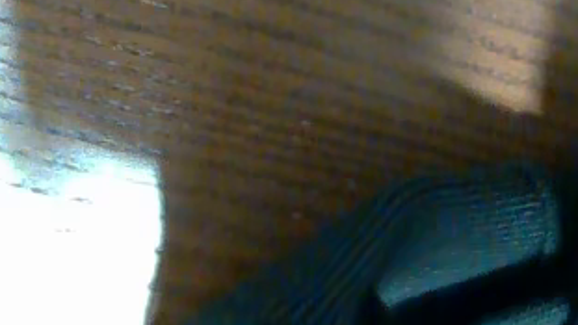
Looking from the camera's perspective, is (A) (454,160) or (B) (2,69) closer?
(B) (2,69)

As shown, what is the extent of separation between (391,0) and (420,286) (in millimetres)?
44

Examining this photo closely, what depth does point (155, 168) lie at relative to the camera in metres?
0.099

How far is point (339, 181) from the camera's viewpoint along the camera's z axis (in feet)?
0.347

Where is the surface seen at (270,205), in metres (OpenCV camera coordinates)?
(-0.003, 0.007, 0.106)

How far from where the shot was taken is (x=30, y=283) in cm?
10.5

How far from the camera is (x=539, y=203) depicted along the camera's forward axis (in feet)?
0.304

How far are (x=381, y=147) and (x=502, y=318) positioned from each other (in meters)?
0.033

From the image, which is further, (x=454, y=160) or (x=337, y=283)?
(x=454, y=160)

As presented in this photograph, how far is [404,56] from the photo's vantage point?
0.316ft

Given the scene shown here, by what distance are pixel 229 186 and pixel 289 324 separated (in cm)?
3.0

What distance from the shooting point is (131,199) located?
0.101 meters

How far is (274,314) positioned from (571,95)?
0.066 metres

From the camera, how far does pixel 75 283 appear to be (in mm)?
107

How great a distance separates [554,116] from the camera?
107mm

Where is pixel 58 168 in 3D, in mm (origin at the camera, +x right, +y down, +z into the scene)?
(-35, 1, 96)

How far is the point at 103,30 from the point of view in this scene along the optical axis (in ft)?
0.284

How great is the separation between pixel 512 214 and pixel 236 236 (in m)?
0.046

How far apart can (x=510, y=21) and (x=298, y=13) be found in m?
0.036

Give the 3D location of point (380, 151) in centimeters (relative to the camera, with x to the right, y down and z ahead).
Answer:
(1.6, -0.2, 10.4)
